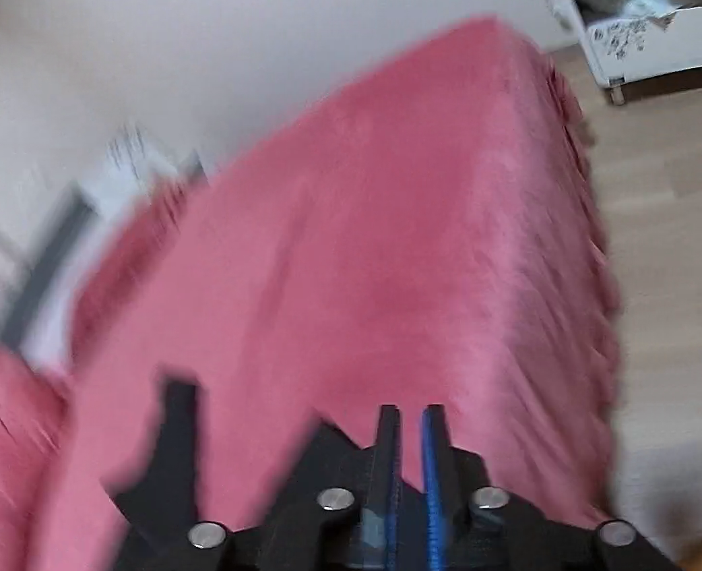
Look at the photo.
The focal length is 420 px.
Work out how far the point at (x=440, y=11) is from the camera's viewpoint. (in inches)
48.3 inches.
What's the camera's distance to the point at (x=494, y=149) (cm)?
41.2 centimeters.
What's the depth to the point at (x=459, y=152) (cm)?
43.0 centimeters.
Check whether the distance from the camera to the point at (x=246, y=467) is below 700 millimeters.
Yes.
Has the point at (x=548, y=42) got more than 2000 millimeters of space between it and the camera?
No.
